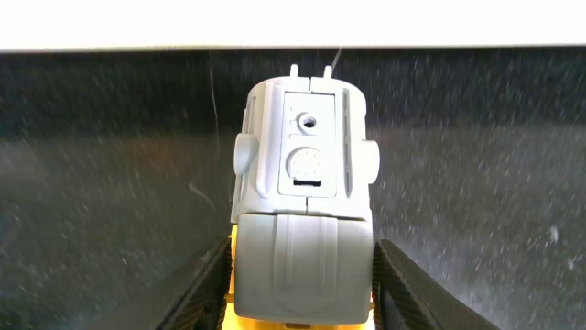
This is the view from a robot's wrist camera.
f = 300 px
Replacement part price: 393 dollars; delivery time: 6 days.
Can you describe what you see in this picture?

A pale grey and yellow plastic object with two small prongs sits between two black ribbed gripper fingers, over a dark speckled surface with a bright white band along the top.

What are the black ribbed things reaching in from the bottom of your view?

They are the fingers of your gripper.

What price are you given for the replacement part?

The replacement part costs 393 dollars.

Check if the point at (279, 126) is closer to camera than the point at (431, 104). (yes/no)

Yes

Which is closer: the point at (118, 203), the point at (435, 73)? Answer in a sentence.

Checking the point at (118, 203) against the point at (435, 73), the one with less depth is the point at (118, 203).

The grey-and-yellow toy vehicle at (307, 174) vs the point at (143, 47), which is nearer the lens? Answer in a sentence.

Measured from the camera, the closer of the grey-and-yellow toy vehicle at (307, 174) and the point at (143, 47) is the grey-and-yellow toy vehicle at (307, 174).

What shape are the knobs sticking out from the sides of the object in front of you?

Rounded

